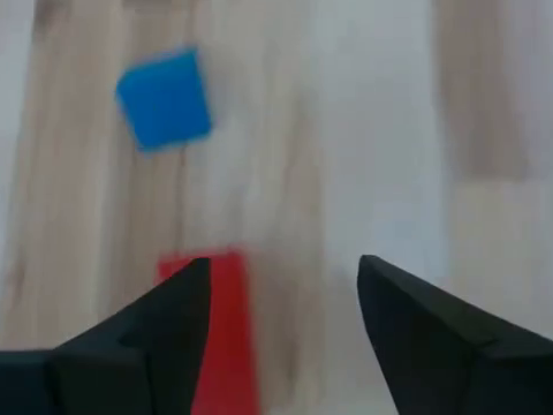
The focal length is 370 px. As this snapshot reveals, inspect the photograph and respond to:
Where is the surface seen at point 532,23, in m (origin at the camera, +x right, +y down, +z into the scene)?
(0.096, -0.069, 0.147)

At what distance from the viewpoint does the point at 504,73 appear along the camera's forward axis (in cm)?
14.4

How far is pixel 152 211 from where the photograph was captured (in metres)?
0.144

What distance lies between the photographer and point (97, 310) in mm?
138

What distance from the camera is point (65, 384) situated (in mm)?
36

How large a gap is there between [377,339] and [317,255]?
0.046 metres

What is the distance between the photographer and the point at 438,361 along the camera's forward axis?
69 mm

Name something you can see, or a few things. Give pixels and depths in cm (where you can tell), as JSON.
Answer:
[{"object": "red block", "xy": [212, 317]}, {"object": "blue block", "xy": [165, 98], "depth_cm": 14.1}]

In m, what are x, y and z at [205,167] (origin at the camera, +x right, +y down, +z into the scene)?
(-0.028, -0.016, 0.146)

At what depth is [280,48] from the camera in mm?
153

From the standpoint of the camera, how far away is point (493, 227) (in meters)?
0.134

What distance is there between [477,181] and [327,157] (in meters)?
0.053

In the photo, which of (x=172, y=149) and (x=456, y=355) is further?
(x=172, y=149)

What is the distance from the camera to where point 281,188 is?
0.142 m

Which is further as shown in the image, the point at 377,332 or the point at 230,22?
the point at 230,22

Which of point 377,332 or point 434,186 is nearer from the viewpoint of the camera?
point 377,332

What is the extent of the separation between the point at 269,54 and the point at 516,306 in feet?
0.421

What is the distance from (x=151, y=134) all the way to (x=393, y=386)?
0.120 meters
